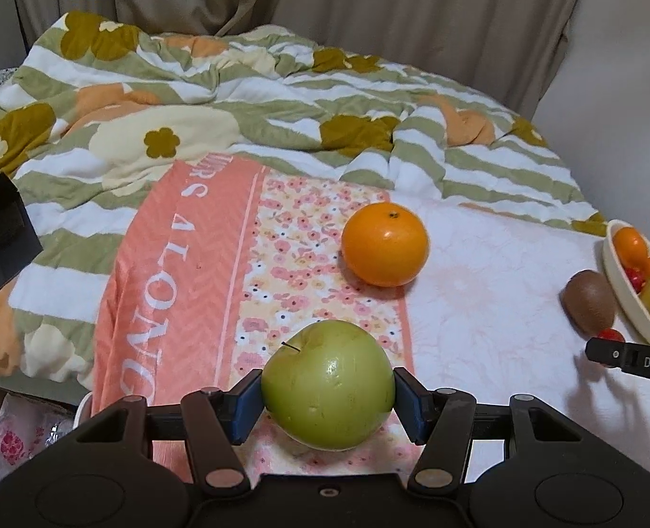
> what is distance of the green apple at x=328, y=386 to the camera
11.8 cm
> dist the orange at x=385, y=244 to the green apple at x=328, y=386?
11.6 cm
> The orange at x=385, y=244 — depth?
21.4 cm
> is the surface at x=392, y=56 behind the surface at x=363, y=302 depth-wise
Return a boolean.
true
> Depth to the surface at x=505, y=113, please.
100.0 cm
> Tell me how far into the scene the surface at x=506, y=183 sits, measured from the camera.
74.9 cm
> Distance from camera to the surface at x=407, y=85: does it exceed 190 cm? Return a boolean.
false
